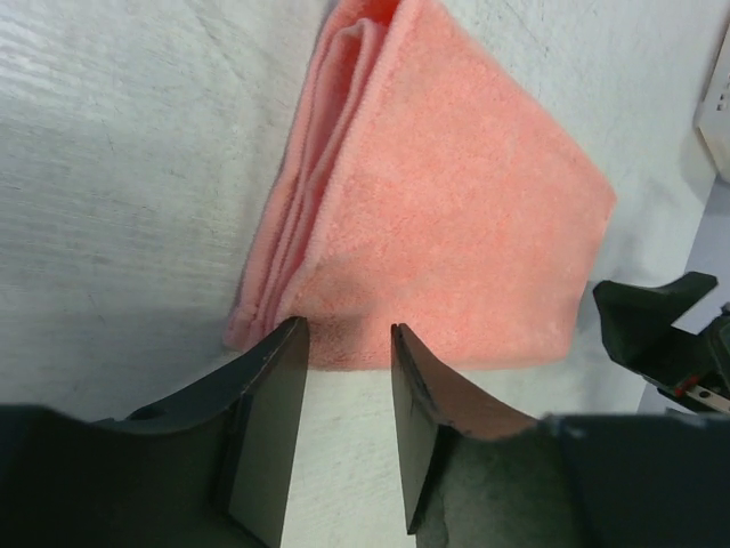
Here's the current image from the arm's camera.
Question: If the jaws kept going straight ahead, would they pass within 0.7 inches of the orange towel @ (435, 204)? Return a boolean.
Answer: False

Question: Along the line the hand is pointing, how far ahead of the fingertips does the orange towel lie in inches? Leave out the unit.
Answer: 2.0

